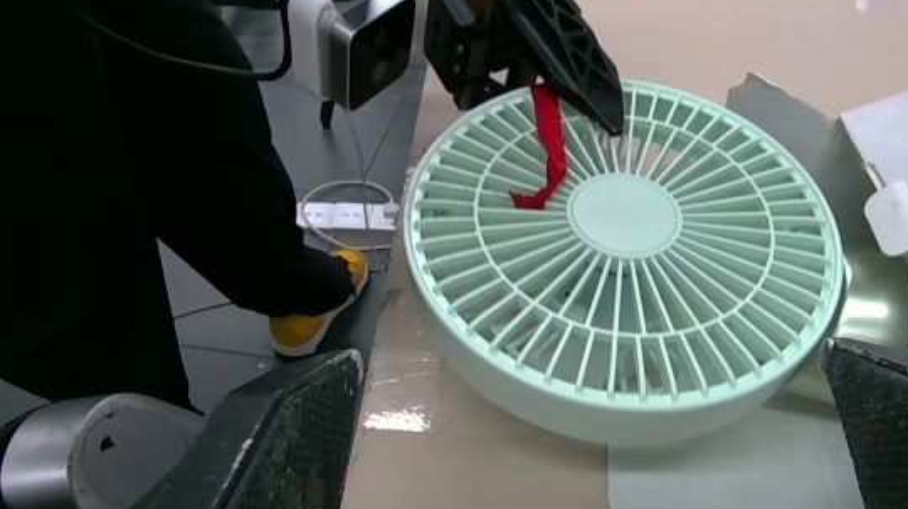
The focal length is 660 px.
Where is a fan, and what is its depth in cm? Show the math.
Pixel: (626, 254)
Edges: (415, 278), (840, 251)
Span in pixels = √((840 − 415)² + (278 − 251)²) = 426 px
Actual span ≈ 13.8 cm
Distance from the camera = focal length × actual span / span in pixels = 660 × 13.8 / 426 = 21.4 cm
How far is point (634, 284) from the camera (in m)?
0.21
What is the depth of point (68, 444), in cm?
33.3
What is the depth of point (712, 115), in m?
0.25
